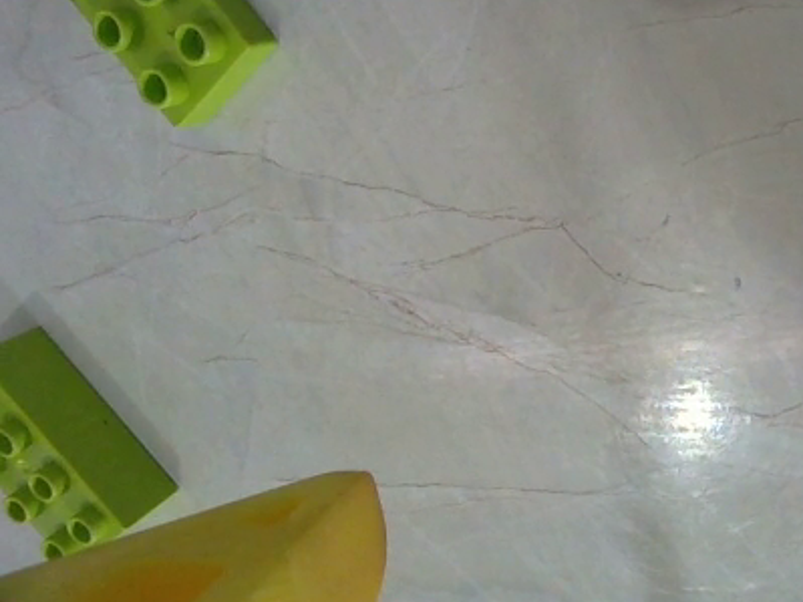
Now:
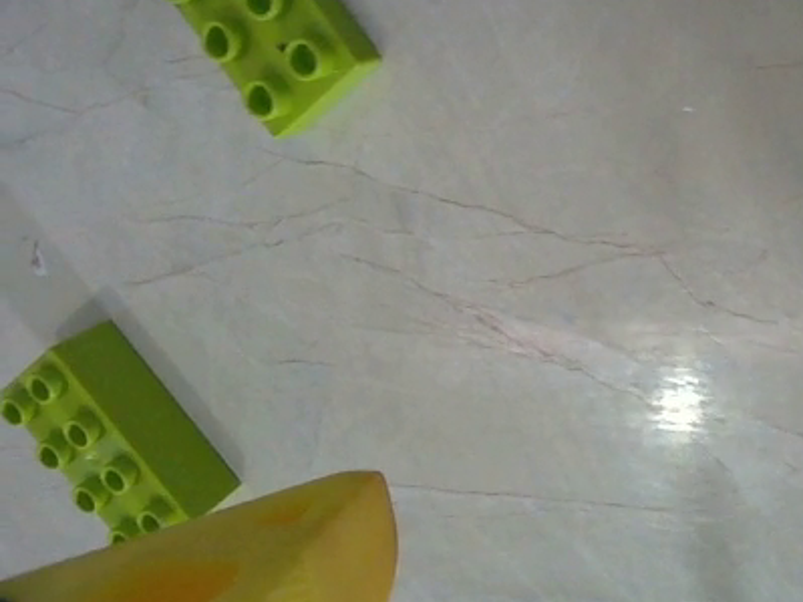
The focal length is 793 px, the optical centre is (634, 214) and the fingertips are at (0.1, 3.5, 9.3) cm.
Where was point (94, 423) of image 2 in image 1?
[21, 431]
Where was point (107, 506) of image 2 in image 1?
[40, 515]
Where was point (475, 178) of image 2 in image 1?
[378, 158]
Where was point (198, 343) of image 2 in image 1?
[126, 345]
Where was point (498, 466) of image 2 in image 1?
[425, 456]
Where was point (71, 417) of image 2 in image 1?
out of view
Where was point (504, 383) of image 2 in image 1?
[424, 369]
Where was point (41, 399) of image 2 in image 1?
out of view
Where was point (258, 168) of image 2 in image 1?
[169, 161]
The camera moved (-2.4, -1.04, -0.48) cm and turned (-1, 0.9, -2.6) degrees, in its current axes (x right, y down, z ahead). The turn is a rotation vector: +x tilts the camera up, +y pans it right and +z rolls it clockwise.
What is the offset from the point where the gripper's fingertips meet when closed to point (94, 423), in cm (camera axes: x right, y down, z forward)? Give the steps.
Same point in image 1: (21, 431)
Lens distortion: small
With the camera's turn undone = (21, 431) rotated by (1, -0.9, 2.6) degrees = (-5, 390)
Parallax in x = -5 − 94 = -99 px
Pixels from centre = -5 − 634 = -639 px
Depth = (focal length × move right − pixels from centre × move ahead) / parallax = (793 × (-2.4) − (-639) × (-0.48)) / (-99) = (-1903.2 − 306.72) / (-99) = -2209.92 / (-99) = 22.3 cm
Right of the camera ≈ -15.4 cm
Down from the camera ≈ 5.9 cm
Offset = (right, down, depth) − fingertips = (-15.4, 5.9, 22.3) − (0.1, 3.5, 9.3) = (-15.5, 2.4, 13.0) cm
Would the fingertips close on that exact spot? no
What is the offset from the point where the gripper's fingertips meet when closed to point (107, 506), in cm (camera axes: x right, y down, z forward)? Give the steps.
Same point in image 1: (40, 515)
Lens distortion: small
With the camera's turn undone = (40, 515) rotated by (1, -0.9, 2.6) degrees = (11, 475)
Parallax in x = 11 − 107 = -96 px
Pixels from centre = 11 − 634 = -623 px
Depth = (focal length × move right − pixels from centre × move ahead) / parallax = (793 × (-2.4) − (-623) × (-0.48)) / (-96) = (-1903.2 − 299.04) / (-96) = -2202.24 / (-96) = 22.9 cm
Right of the camera ≈ -15.4 cm
Down from the camera ≈ 8.5 cm
Offset = (right, down, depth) − fingertips = (-15.4, 8.5, 22.9) − (0.1, 3.5, 9.3) = (-15.5, 5.0, 13.6) cm
Would the fingertips close on that exact spot? no
